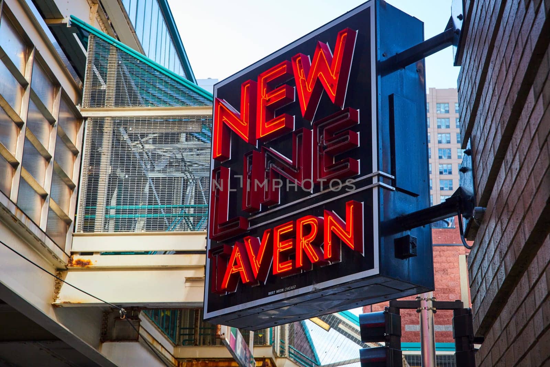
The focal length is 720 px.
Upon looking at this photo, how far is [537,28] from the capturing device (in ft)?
18.5

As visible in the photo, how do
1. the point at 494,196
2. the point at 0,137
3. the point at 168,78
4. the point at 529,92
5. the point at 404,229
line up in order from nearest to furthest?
the point at 529,92 → the point at 494,196 → the point at 404,229 → the point at 0,137 → the point at 168,78

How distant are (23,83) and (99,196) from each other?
2.91m

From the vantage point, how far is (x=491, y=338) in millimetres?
8062

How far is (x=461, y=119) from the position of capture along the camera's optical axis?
9.44 metres

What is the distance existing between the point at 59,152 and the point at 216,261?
4.69 metres

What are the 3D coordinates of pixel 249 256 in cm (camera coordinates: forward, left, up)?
(1116, 39, -112)

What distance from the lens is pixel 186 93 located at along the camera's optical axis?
15.2 m

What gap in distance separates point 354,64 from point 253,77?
252 cm

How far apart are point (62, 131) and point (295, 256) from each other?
661 cm

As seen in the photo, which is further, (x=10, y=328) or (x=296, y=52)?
(x=10, y=328)

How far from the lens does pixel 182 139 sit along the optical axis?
14844 mm

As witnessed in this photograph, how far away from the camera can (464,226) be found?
9250 millimetres

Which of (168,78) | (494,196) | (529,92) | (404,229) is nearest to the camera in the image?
(529,92)

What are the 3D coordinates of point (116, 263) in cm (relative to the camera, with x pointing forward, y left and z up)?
(1420, 312, -156)

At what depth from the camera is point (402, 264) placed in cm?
937

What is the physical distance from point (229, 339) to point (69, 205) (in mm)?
4335

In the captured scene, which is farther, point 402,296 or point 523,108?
point 402,296

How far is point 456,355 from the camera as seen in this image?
11.6 m

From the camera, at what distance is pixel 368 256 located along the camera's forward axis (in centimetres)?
927

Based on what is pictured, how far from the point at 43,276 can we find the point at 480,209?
8.59 metres

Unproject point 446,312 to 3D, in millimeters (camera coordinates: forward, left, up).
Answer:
(41406, -9797, -7370)

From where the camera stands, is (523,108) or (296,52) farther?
(296,52)
